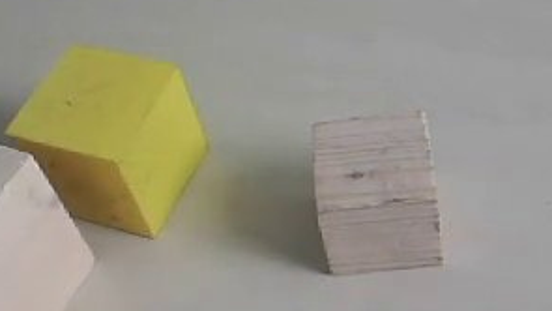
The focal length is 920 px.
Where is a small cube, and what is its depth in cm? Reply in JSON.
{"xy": [375, 175], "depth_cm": 38.3}
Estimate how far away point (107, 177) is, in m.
0.41
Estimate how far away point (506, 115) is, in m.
0.45
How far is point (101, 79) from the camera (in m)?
0.42
